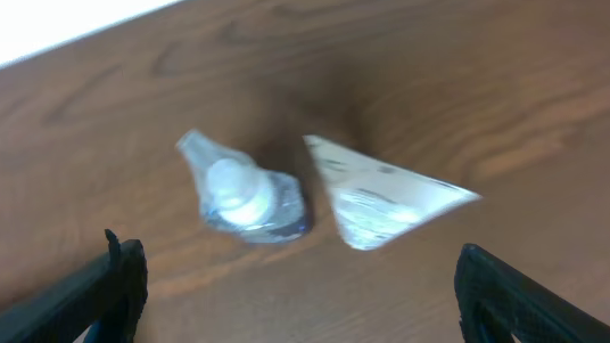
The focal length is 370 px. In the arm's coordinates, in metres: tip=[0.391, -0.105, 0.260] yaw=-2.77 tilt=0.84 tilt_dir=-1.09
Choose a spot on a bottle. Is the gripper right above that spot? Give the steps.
Bottle: at (252, 201)
Where the gripper would land: (336, 286)
Offset right in the picture ≈ -0.045 m
Offset up in the picture ≈ 0.047 m
Picture right, in the arm's axes = (cos(yaw), sin(yaw)) = (cos(-2.77), sin(-2.77)) = (-0.932, -0.363)
Picture up, in the arm's axes = (-sin(yaw), cos(yaw)) = (0.363, -0.932)
Move = offset right × picture right + offset up × picture up = -0.045 × (-0.932, -0.363) + 0.047 × (0.363, -0.932) = (0.059, -0.027) m
New position = tip + move = (0.391, -0.105) + (0.059, -0.027) = (0.450, -0.132) m
Length of the move = √(0.059² + (-0.027)²) = 0.065 m
Lined up (within 0.02 m)? 0.065 ≥ 0.02, so no
